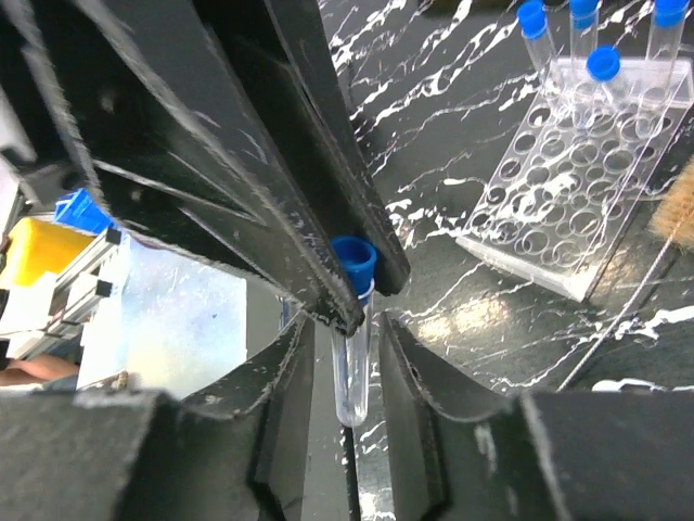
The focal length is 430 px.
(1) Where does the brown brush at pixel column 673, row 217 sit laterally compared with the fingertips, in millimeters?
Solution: Right by 167 mm.
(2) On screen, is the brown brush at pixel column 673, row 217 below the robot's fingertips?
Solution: No.
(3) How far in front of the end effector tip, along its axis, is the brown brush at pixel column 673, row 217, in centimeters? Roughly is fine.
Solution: 7 cm.
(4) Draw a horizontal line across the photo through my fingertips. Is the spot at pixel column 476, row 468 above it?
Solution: No.
